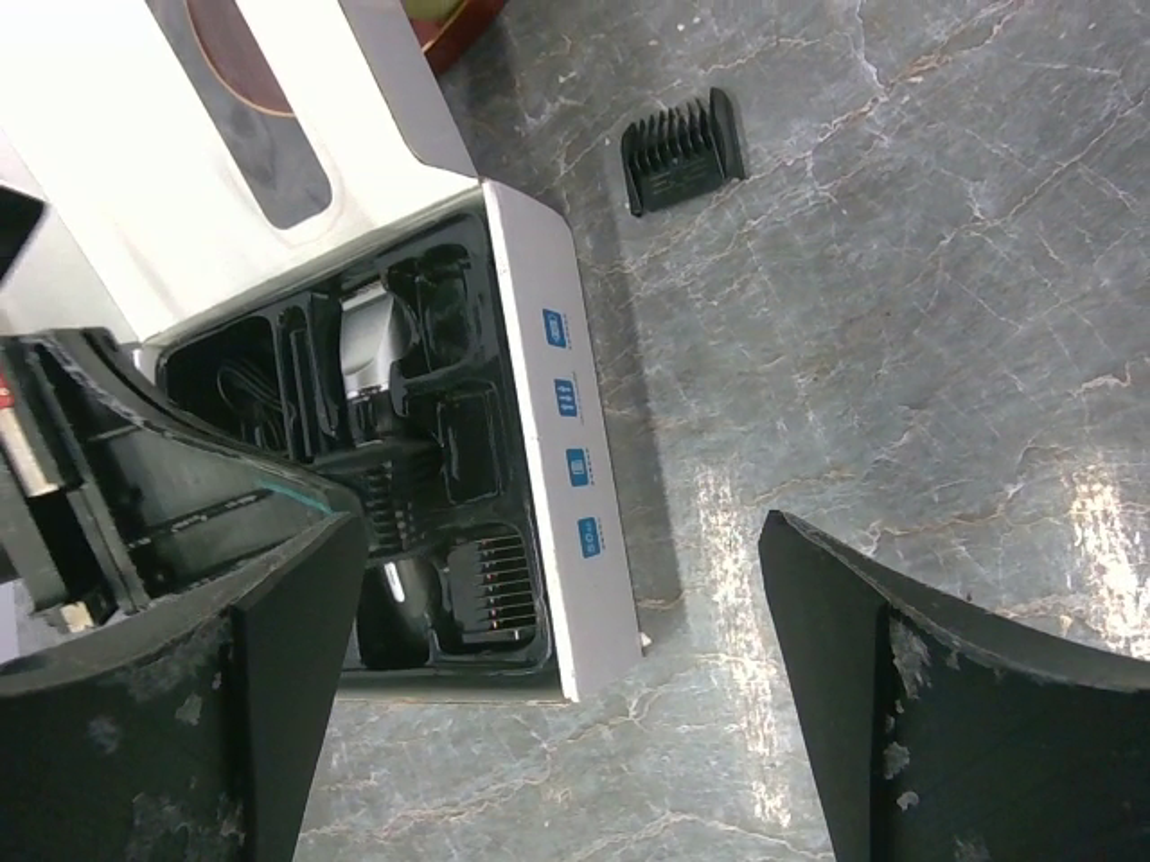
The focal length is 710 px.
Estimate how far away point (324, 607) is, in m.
0.125
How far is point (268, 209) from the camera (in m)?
0.328
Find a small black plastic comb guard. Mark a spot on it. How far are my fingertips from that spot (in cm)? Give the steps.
Where the fingertips would meet: at (562, 530), depth: about 14.9 cm
Small black plastic comb guard: at (680, 153), depth: about 28.9 cm
Ahead = object depth - fingertip depth = 28.9 - 14.9 = 14.0 cm
Right of the fingertips: about 4.7 cm
Down from the fingertips: about -13.6 cm
Straight-line distance = sqrt(ahead^2 + right^2 + down^2) = sqrt(14.0^2 + 4.7^2 + (-13.6)^2) = 20.1 cm
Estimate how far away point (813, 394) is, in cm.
27.3
